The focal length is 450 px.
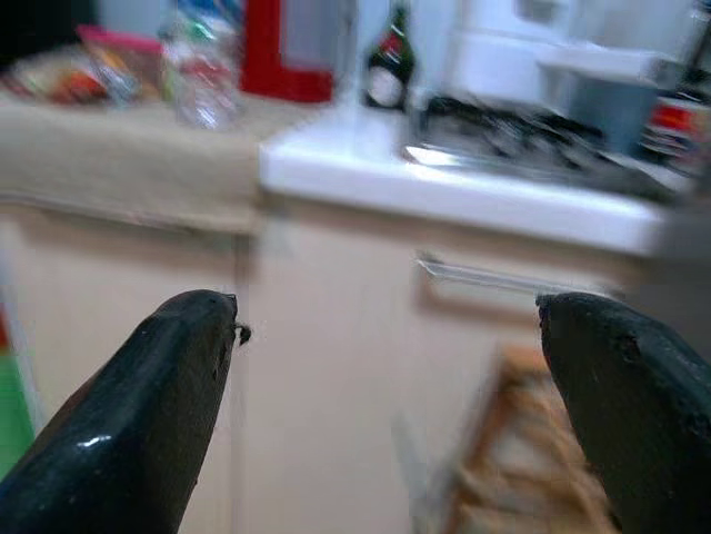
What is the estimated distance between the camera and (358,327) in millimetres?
502

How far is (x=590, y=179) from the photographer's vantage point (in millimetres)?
432

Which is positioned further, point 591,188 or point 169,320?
point 591,188

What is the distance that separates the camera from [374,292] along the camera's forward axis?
480 mm

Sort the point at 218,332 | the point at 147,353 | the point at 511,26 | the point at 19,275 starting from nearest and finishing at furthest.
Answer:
1. the point at 147,353
2. the point at 218,332
3. the point at 19,275
4. the point at 511,26

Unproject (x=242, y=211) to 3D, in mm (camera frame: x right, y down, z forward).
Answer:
(-110, -48, 436)

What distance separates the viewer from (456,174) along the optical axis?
0.423 m

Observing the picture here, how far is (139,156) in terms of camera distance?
1.386 feet

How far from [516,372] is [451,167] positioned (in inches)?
8.48

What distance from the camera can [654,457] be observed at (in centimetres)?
6.6

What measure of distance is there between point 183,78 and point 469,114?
1.416ft

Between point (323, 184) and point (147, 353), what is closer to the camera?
point (147, 353)

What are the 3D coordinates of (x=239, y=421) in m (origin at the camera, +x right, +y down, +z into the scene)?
(-0.155, 0.212, 0.595)

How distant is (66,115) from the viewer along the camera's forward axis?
420mm

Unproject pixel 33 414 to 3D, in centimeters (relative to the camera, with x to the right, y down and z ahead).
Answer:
(-45.2, 21.4, 62.8)

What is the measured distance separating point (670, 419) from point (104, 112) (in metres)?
0.506

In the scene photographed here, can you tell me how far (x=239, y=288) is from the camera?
0.504 meters

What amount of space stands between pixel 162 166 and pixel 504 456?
480mm

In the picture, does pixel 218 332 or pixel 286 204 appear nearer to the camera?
pixel 218 332

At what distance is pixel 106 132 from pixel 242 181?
0.134 m

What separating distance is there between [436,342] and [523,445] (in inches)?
6.16

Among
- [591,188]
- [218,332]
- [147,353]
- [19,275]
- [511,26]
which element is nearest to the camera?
[147,353]

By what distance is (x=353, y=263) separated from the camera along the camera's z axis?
18.52 inches
